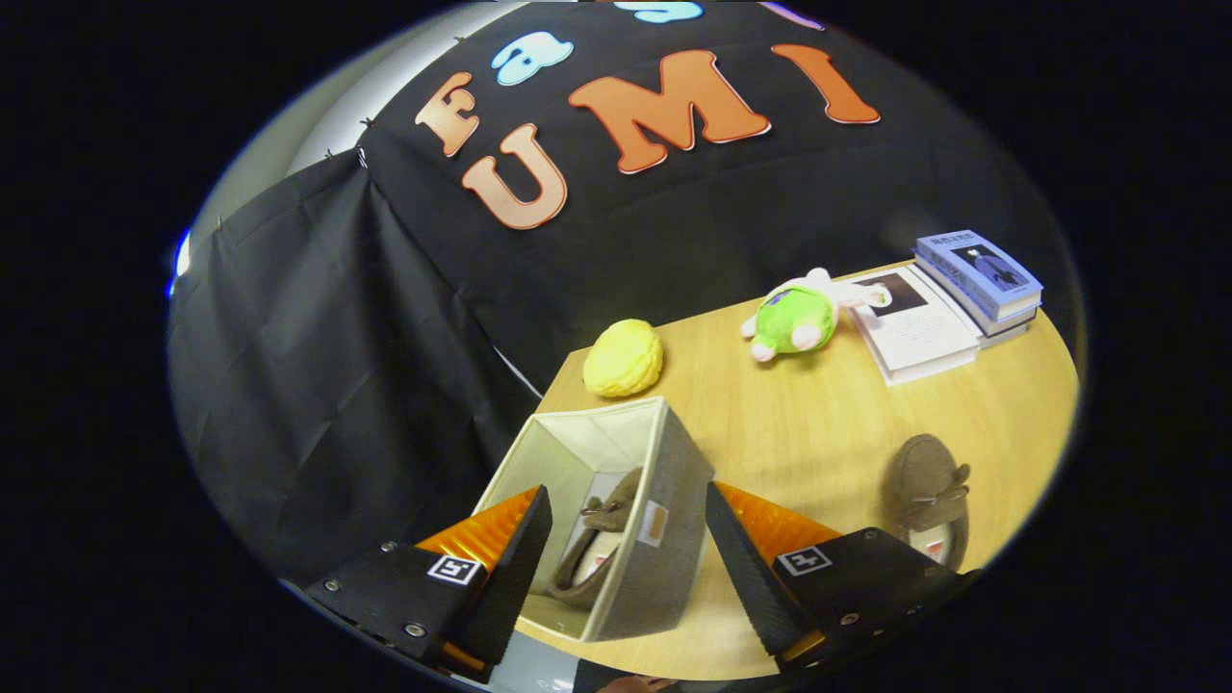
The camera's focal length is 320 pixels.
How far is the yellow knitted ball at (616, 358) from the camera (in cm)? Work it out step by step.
True size ≈ 13.9 cm
Opposite edges: (586, 358), (662, 358)
Size in the image = 662 - 586 = 76 px
Distance = focal length · true size / size in the image = 320 · 13.9 / 76 = 58.5 cm
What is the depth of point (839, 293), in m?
0.359
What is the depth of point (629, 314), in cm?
82.9
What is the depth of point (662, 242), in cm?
66.3
